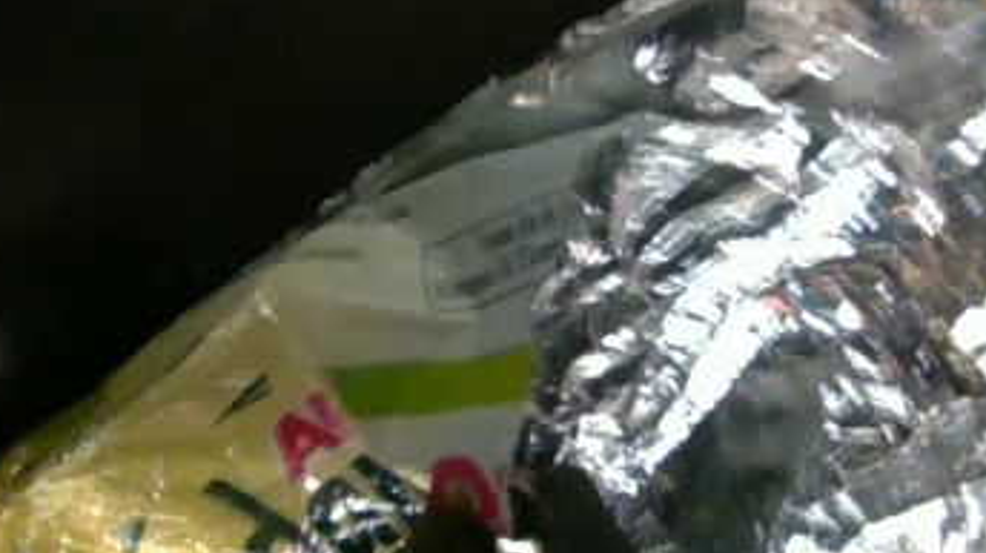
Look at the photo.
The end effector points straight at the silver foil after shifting 40 mm to the right and 17 mm up.
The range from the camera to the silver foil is 86 mm.
